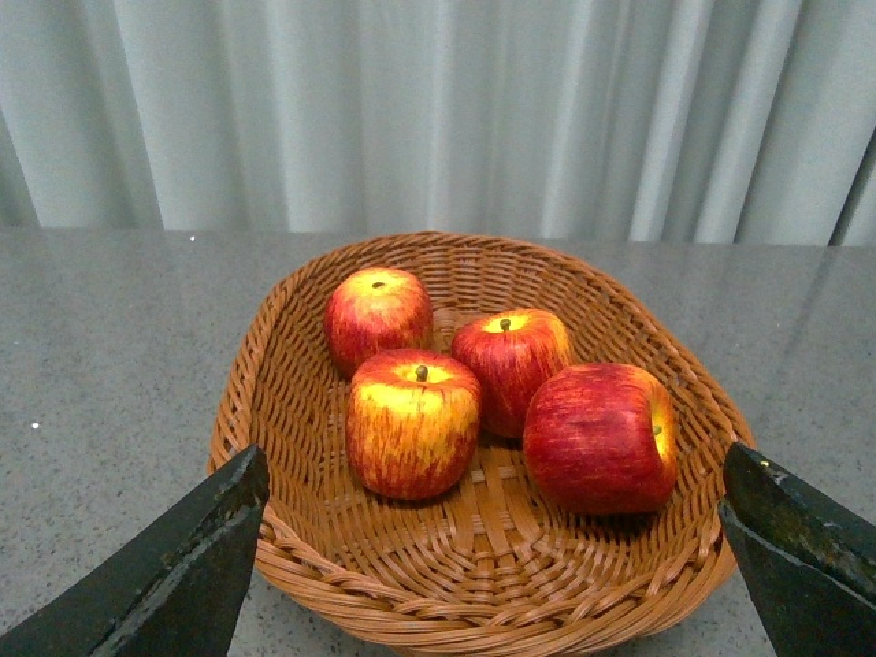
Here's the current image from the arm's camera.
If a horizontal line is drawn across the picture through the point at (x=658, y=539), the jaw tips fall above it.
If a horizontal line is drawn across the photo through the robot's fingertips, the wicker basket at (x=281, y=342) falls above it.
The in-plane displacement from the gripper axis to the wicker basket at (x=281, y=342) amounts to 10 cm to the left and 10 cm down.
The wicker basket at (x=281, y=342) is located 25 cm from the end effector's fingertips.
